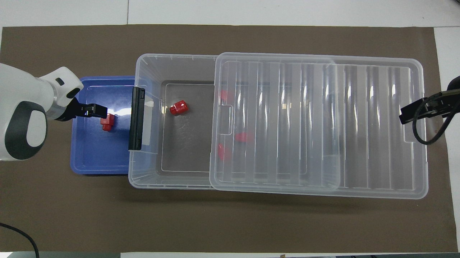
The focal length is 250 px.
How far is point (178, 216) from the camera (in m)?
0.821
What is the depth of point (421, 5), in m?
0.910
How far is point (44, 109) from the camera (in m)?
0.514
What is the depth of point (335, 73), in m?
0.703
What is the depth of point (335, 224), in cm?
81.8
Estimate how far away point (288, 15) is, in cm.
90.9
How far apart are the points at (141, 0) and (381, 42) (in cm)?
89.4
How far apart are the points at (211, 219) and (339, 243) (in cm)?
42.9
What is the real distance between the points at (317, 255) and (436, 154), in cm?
53.2
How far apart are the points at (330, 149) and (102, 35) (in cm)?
86.5
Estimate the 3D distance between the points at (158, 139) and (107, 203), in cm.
26.8
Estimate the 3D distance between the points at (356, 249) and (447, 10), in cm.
92.5
